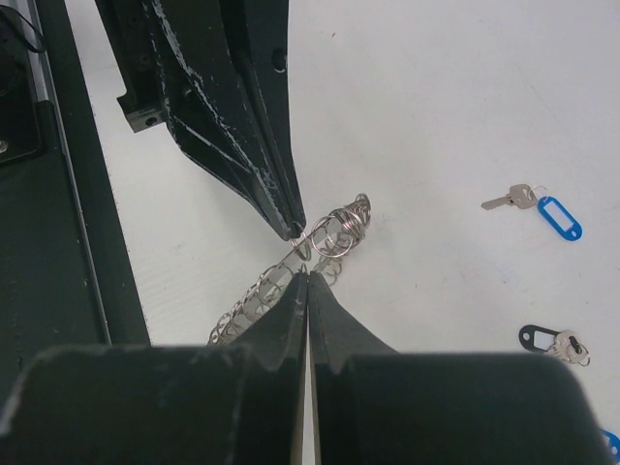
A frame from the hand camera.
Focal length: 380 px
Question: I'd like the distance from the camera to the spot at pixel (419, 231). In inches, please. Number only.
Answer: 13.6

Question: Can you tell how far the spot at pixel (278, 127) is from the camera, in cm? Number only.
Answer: 16.4

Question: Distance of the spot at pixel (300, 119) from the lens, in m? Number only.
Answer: 0.383

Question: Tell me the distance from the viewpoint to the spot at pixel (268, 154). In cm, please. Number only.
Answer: 16.7

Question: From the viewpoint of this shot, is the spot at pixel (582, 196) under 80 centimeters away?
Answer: yes

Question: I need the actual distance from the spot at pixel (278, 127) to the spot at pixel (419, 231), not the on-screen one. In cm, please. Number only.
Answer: 21.7

